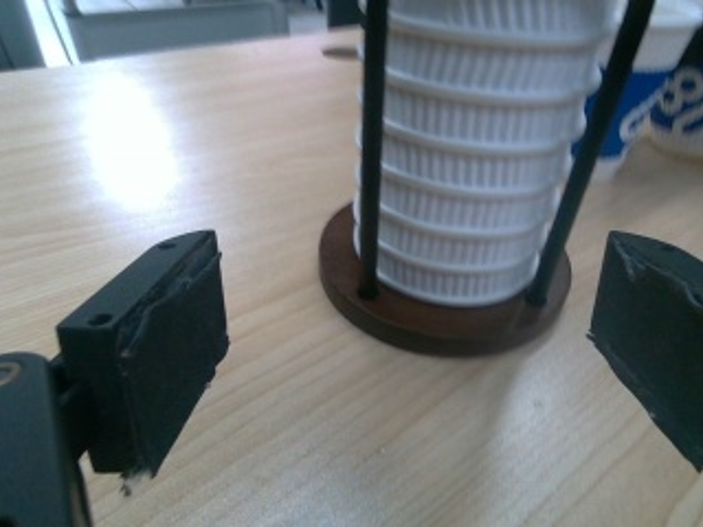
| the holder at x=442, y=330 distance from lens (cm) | 16.7 |
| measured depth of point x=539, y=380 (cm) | 16.1 |
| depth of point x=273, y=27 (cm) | 189.0 |
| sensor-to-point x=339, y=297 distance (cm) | 18.5 |
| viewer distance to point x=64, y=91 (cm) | 37.6 |
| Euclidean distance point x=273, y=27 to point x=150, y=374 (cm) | 206.5 |
